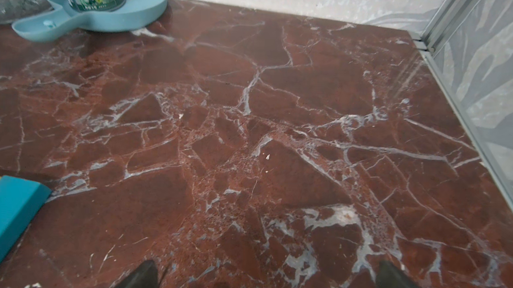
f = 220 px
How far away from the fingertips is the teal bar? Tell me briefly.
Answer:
About 19.2cm from the teal bar.
